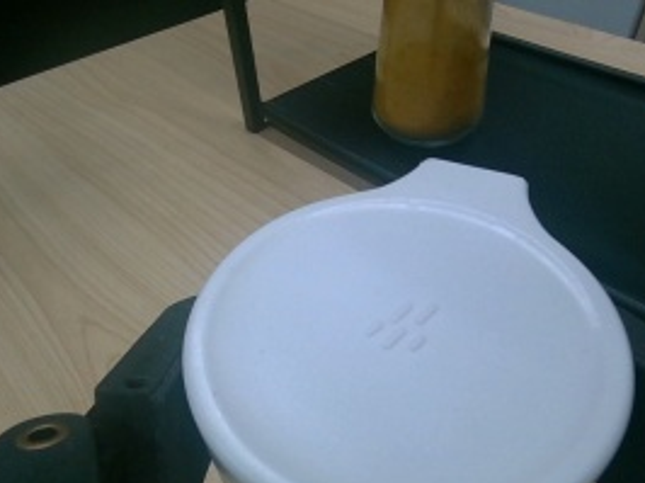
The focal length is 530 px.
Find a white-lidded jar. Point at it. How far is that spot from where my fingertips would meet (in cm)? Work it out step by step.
Where the fingertips would meet: pixel (382, 332), depth ~ 11.2 cm
White-lidded jar: pixel (408, 353), depth ~ 7.4 cm
Ahead = object depth - fingertip depth = 7.4 - 11.2 = -3.8 cm
Right of the fingertips ~ 0.1 cm
Down from the fingertips ~ 0.0 cm
Total distance = sqrt(ahead**2 + right**2 + down**2) = sqrt((-3.8)**2 + 0.1**2 + 0.0**2) = 3.8 cm
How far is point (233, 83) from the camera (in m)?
0.468
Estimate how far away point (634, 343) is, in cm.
8.0
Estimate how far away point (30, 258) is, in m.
0.313
